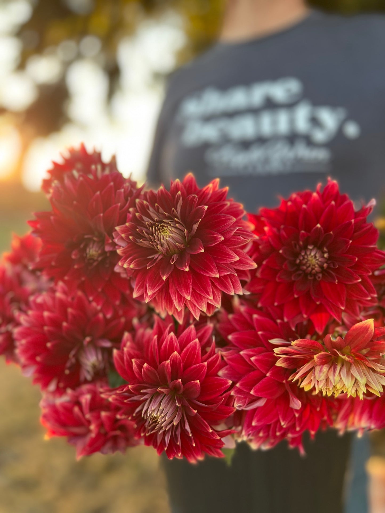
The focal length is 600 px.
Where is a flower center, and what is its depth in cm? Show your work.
Location: (160, 412)
Endpoints: (147, 434), (171, 393)
Span in pixels = √((171 - 147)² + (434 - 393)²) = 48 px
Actual span ≈ 4.4 cm
Depth = focal length × actual span / span in pixels = 600 × 4.4 / 48 = 55.0 cm
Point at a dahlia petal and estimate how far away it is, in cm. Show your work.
Location: (268, 388)
Endpoints: (251, 389), (284, 387)
Span in pixels = √((284 - 251)² + (389 - 387)²) = 33 px
Actual span ≈ 3.1 cm
Depth = focal length × actual span / span in pixels = 600 × 3.1 / 33 = 56.4 cm
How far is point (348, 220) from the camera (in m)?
0.58
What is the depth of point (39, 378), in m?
0.68
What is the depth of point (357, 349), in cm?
54.4
